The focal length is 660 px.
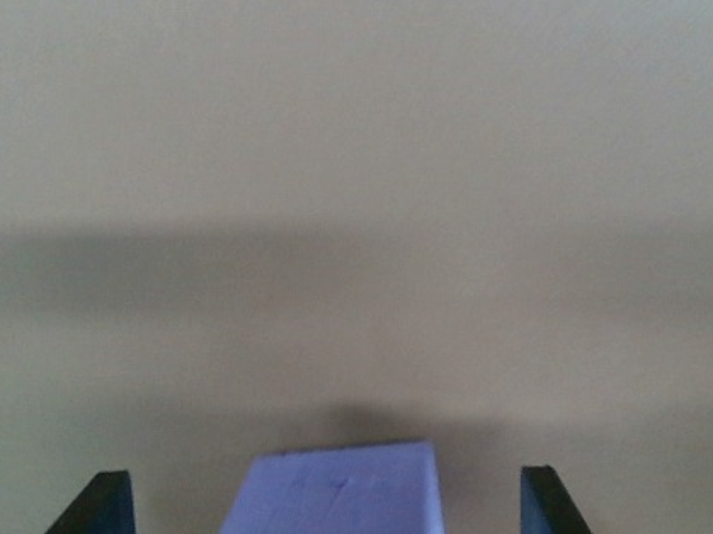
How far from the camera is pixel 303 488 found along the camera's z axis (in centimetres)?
19.6

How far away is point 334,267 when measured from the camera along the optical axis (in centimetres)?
20.9

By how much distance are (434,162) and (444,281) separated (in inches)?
1.47

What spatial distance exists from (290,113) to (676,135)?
114 mm

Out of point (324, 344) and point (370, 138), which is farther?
point (324, 344)

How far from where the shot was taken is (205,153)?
203 mm

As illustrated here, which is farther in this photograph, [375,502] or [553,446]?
[553,446]

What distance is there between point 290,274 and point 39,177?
0.087 meters

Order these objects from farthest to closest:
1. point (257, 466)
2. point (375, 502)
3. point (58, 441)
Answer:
point (58, 441) → point (257, 466) → point (375, 502)

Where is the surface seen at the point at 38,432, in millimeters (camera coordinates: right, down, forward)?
(-114, 59, 240)

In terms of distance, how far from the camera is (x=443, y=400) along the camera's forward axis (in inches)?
8.50

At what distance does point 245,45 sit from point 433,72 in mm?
56

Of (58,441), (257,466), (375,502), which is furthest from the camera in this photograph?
(58,441)

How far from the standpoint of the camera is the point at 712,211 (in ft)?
0.628

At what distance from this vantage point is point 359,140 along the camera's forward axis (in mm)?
195

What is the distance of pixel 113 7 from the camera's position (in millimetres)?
195

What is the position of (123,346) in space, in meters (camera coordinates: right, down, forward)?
(-0.079, 0.027, 0.227)

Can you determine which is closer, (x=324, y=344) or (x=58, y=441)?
(x=324, y=344)

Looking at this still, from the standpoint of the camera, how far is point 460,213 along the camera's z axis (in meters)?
0.199

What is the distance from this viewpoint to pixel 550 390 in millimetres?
211

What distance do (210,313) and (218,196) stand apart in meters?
0.040

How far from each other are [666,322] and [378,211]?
9.4 centimetres

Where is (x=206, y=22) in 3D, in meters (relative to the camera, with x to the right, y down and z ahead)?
(-0.044, -0.072, 0.193)
